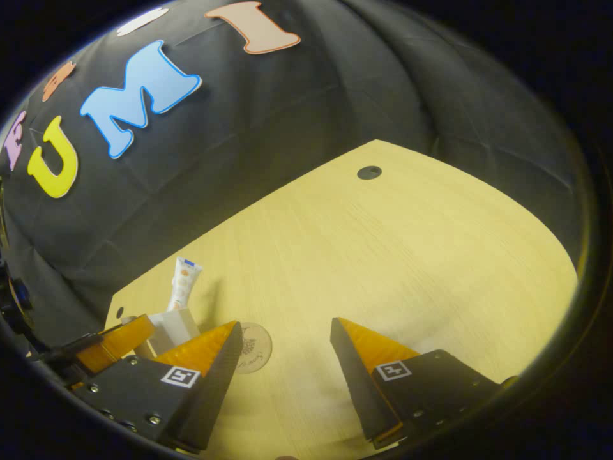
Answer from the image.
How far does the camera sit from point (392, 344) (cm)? Approximately 9.8 centimetres.
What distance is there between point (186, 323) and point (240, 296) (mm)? Approximately 120 millimetres.
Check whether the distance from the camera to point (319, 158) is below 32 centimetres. No.
